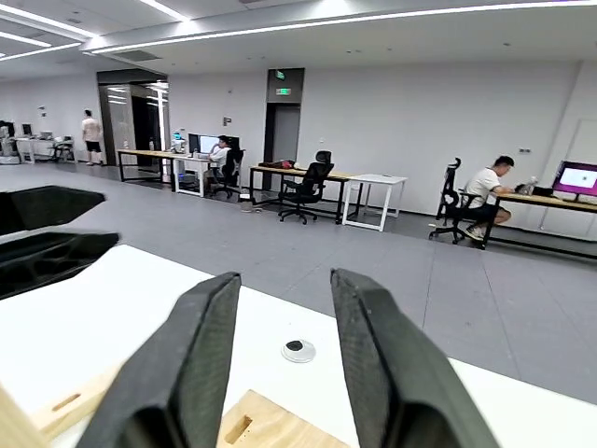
the spot at column 152, row 284 range from camera ... 56.3 cm
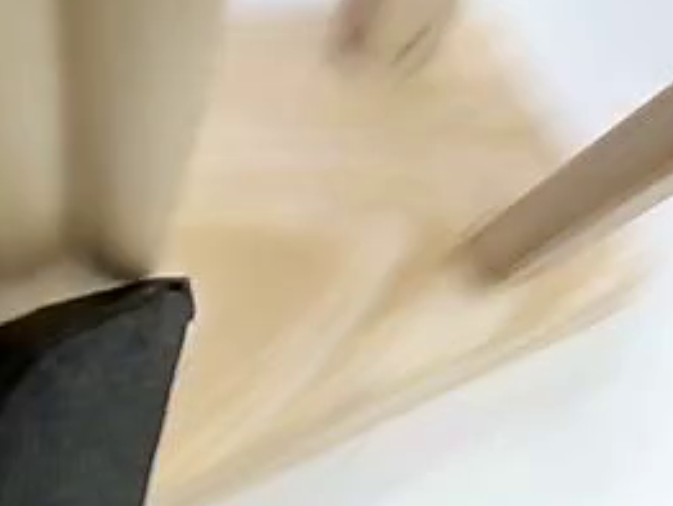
the spot at column 314, row 458 range from camera ... 21.5 cm
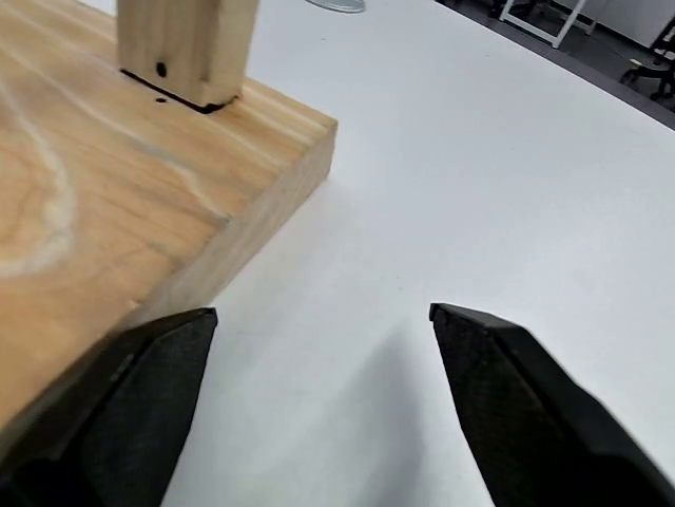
the spot at column 64, row 181 range from camera ... 10.2 cm
